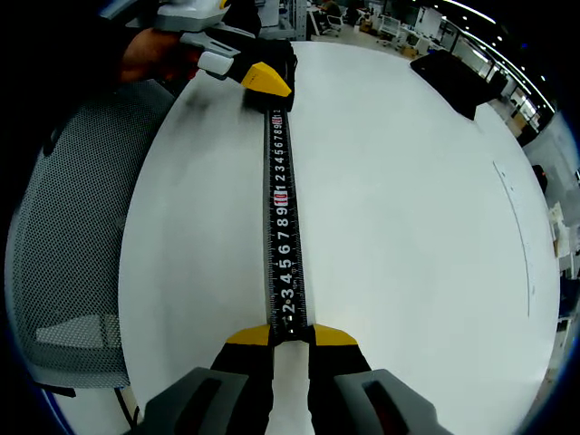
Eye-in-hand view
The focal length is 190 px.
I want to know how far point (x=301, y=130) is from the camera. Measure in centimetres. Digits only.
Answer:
18.5
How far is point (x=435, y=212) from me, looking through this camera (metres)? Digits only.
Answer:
0.153
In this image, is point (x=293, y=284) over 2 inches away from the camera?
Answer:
yes
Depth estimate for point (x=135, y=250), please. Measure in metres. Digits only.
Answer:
0.146
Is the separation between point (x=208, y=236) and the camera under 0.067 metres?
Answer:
no
